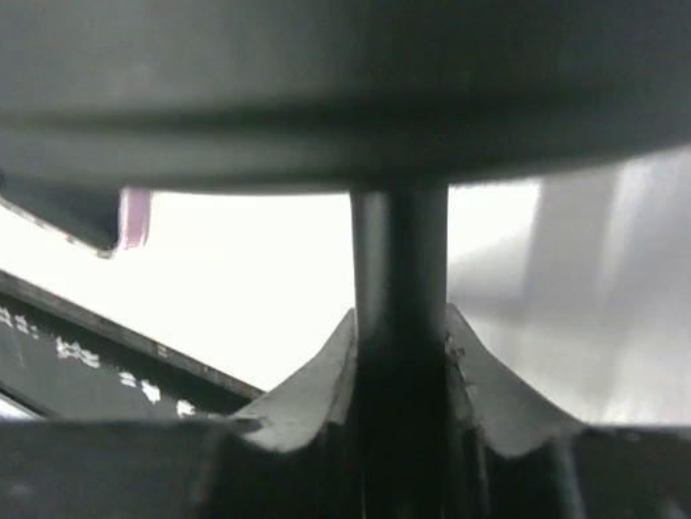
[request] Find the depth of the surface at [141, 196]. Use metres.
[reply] About 0.193 metres.
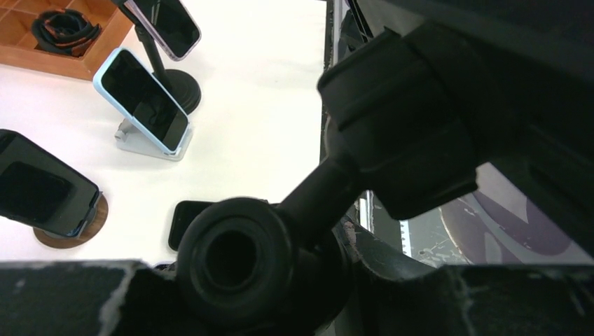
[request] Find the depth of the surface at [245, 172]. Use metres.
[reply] About 0.497 metres.
